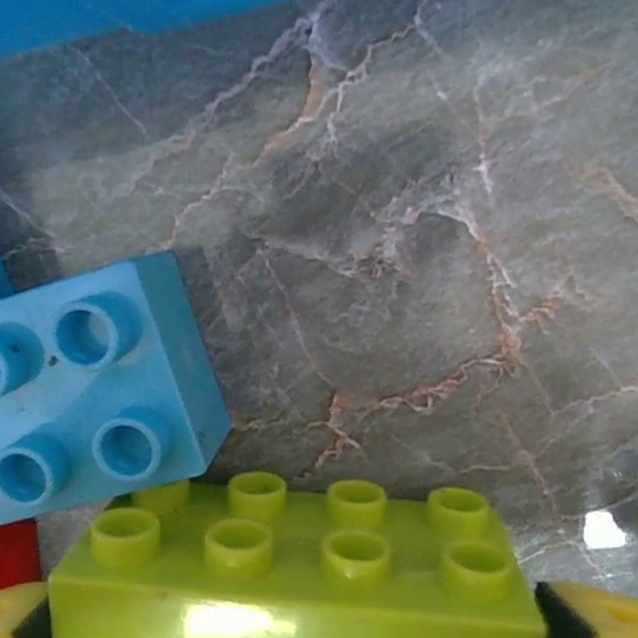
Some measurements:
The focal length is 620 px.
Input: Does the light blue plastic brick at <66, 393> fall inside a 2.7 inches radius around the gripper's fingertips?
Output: yes
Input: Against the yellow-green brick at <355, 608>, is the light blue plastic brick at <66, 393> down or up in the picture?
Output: up
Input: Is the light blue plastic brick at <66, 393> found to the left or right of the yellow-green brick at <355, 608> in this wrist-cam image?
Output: left
